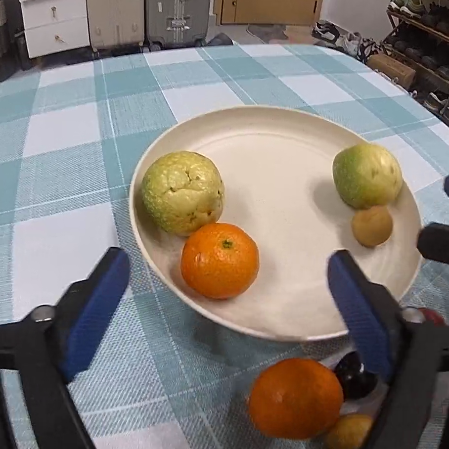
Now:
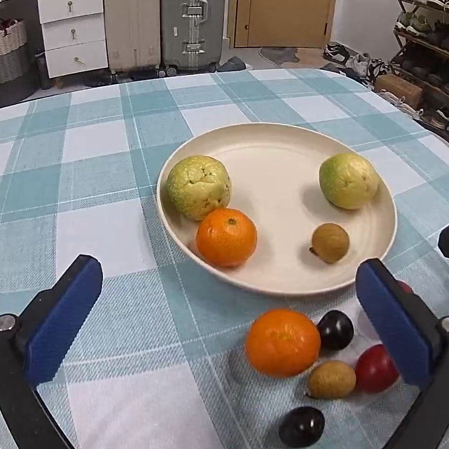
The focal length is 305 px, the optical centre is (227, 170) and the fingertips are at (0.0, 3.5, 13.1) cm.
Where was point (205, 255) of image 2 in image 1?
[193, 286]
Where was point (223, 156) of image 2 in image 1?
[214, 146]
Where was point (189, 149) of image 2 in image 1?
[172, 139]
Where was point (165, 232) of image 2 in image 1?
[141, 250]
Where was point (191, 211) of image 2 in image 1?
[173, 227]
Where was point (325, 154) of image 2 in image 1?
[337, 143]
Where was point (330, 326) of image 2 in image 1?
[352, 373]
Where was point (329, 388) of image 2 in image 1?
out of view
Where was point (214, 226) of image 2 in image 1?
[203, 252]
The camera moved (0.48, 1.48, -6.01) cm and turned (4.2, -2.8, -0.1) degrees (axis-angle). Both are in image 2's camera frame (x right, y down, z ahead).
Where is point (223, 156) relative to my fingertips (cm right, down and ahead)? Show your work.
Same point in image 1: (214, 146)
Lens distortion: too large to triangulate
Estimated depth ~ 33.7 cm
Right of the camera = (x - centre x) * depth / focal length = (223 - 227) * 33.7 / 305 = -0.4 cm
Down from the camera = (y - centre y) * depth / focal length = (156 - 170) * 33.7 / 305 = -1.5 cm
Offset = (right, down, depth) - fingertips = (-0.4, -1.5, 33.7) - (0.0, 3.5, 13.1) = (-0.4, -5.0, 20.6) cm
Between the fingers? no
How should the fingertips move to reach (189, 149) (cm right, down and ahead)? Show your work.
Same point in image 1: (172, 139)
Lens distortion: small
With the camera's turn undone = (172, 139) rotated by (-4.2, 2.8, 0.1) degrees = (188, 162)
Disparity in y = 162 - 149 = 13 px
Pixels from centre = 162 - 170 = -8 px
Depth = (focal length * move down - pixels from centre * move ahead) / disparity = (305 * 1.48 - (-8) * (-6.01)) / 13 = (451.4 - 48.08) / 13 = 403.32 / 13 = 31.0 cm
Right of the camera = (x - centre x) * depth / focal length = (189 - 227) * 31.0 / 305 = -3.9 cm
Down from the camera = (y - centre y) * depth / focal length = (149 - 170) * 31.0 / 305 = -2.1 cm
Offset = (right, down, depth) - fingertips = (-3.9, -2.1, 31.0) - (0.0, 3.5, 13.1) = (-3.9, -5.6, 17.9) cm
Between the fingers? no
